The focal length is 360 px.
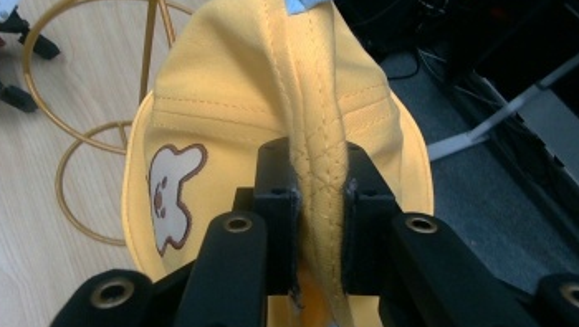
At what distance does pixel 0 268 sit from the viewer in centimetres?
31.6

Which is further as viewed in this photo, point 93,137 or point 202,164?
point 93,137

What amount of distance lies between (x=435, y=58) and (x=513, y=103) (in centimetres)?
55.1

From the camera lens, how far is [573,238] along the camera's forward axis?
1.58 meters

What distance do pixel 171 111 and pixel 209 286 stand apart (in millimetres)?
91

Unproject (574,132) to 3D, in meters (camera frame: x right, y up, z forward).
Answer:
(1.029, 0.112, 1.338)

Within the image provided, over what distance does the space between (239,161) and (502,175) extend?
5.904 ft

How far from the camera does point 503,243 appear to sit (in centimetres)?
143.5

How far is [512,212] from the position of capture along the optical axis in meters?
1.54

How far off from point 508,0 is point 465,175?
2.351ft

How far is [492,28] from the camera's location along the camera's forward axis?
1494 mm

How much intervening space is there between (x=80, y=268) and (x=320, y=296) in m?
0.33

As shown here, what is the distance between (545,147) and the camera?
1.82 meters

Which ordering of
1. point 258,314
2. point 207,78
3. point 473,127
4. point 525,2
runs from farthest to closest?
point 473,127
point 525,2
point 207,78
point 258,314

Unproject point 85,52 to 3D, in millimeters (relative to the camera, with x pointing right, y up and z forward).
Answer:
(-278, 152, 469)

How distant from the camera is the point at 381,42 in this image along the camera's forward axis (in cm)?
159.5

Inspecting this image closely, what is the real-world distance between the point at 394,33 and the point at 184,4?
1224 mm

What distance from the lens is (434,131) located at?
1620 mm

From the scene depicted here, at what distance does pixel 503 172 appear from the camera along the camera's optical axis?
1663 millimetres

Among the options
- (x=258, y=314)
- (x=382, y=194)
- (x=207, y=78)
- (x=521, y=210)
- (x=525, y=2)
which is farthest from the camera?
(x=521, y=210)

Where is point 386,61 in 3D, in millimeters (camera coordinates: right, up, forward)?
(470, 498, 1763)

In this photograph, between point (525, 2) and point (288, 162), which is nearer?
point (288, 162)

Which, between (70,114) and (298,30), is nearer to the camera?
(298,30)
